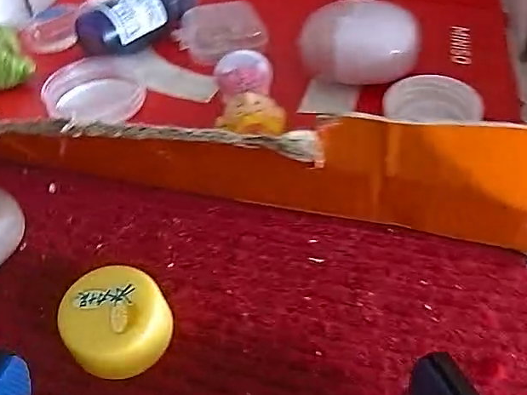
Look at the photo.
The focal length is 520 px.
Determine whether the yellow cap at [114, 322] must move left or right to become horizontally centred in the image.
Right.

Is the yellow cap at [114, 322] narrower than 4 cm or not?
Yes.

